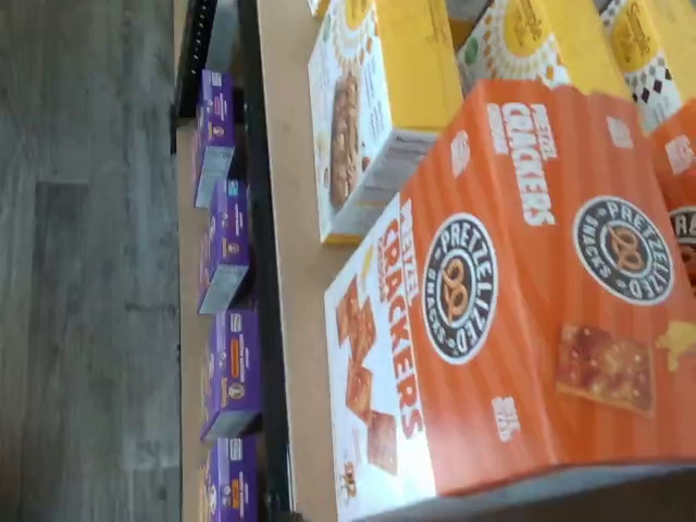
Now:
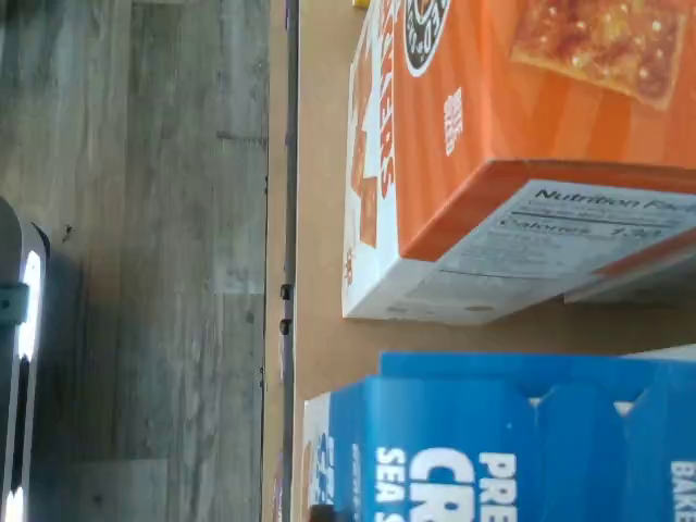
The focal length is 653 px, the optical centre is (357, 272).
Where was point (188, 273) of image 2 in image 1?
[96, 452]
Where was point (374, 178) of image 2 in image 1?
[390, 416]
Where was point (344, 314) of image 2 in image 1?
[342, 521]
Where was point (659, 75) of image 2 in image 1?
[645, 393]
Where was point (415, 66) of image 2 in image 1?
[447, 355]
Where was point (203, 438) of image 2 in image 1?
out of view
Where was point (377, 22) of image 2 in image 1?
[378, 287]
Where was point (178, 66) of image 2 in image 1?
[85, 242]
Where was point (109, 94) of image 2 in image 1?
[11, 272]
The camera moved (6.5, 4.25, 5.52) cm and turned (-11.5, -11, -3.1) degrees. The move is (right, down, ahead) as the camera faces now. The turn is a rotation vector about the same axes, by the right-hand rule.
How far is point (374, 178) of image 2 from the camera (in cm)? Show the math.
Same point in image 1: (390, 416)
Lens distortion: small
Corrected for the turn = (390, 416) rotated by (11.5, 11, 3.1) degrees = (512, 289)
Disparity in x = 512 - 374 = 138 px
Pixels from centre = 512 - 357 = 155 px
Depth = (focal length · move right - pixels from centre · move ahead) / disparity = (653 · 6.5 - 155 · 5.52) / 138 = (4244.5 - 855.6) / 138 = 3388.9 / 138 = 24.6 cm
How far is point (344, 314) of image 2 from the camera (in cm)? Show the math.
Same point in image 1: (342, 521)
Lens distortion: small
Corrected for the turn = (342, 521) rotated by (11.5, 11, 3.1) degrees = (457, 384)
Disparity in x = 457 - 344 = 113 px
Pixels from centre = 457 - 357 = 100 px
Depth = (focal length · move right - pixels from centre · move ahead) / disparity = (653 · 6.5 - 100 · 5.52) / 113 = (4244.5 - 552) / 113 = 3692.5 / 113 = 32.7 cm
